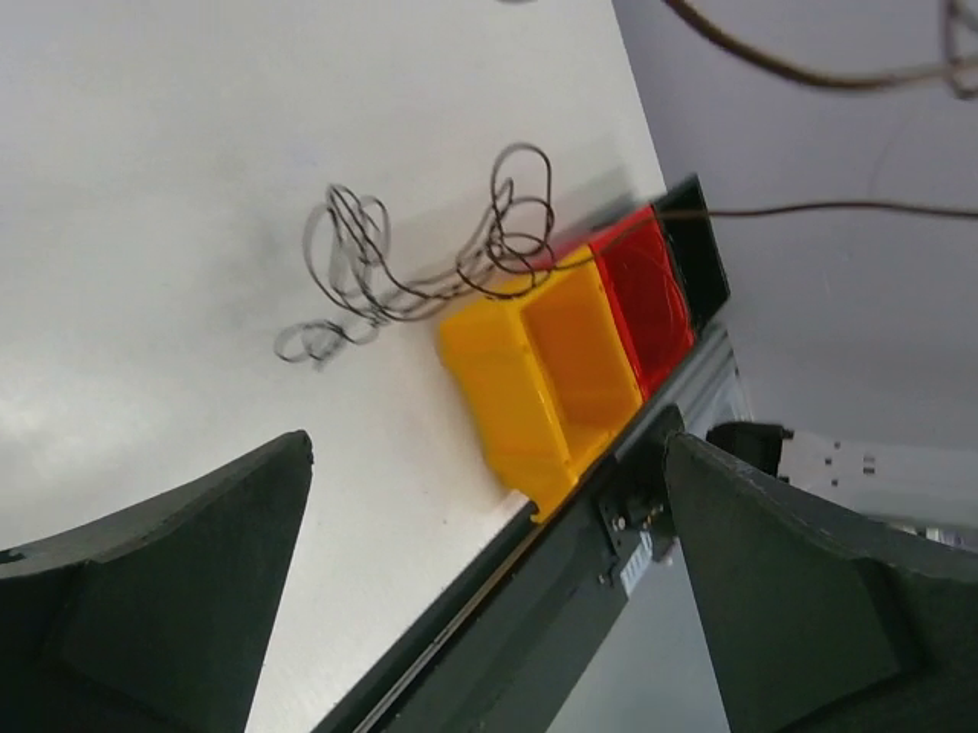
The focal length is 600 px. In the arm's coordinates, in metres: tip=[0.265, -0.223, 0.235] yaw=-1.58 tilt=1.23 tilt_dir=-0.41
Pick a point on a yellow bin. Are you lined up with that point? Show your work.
Yellow bin: pixel (500, 351)
Going straight down, the gripper lands at: (157, 458)
Error right in the image ≈ 0.188 m
Error up in the image ≈ 0.075 m
Image right, in the arm's axes = (cos(yaw), sin(yaw)) = (cos(-1.58), sin(-1.58)) = (-0.009, -1.000)
Image up, in the arm's axes = (-sin(yaw), cos(yaw)) = (1.000, -0.009)
Move = error right × image right + error up × image up = 0.188 × (-0.009, -1.000) + 0.075 × (1.000, -0.009) = (0.073, -0.189) m
New position = tip + move = (0.265, -0.223) + (0.073, -0.189) = (0.338, -0.412) m
Distance to move = √(0.073² + (-0.189)²) = 0.203 m
Lined up (within 0.02 m)? 0.203 ≥ 0.02, so no
